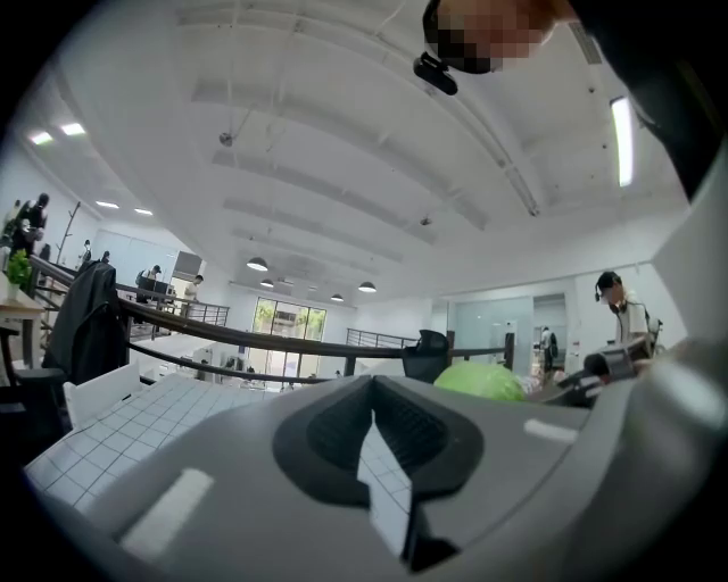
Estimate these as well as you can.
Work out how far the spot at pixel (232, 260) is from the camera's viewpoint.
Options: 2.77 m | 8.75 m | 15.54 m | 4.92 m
4.92 m
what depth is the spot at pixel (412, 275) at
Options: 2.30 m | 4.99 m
4.99 m
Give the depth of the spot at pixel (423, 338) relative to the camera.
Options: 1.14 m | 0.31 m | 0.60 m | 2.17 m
1.14 m
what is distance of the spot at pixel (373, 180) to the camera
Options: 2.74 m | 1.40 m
2.74 m
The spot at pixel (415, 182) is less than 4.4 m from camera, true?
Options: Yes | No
Yes
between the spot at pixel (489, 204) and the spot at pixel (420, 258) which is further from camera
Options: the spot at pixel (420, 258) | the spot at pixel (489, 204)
the spot at pixel (420, 258)
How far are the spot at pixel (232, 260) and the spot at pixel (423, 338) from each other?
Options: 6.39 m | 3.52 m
6.39 m
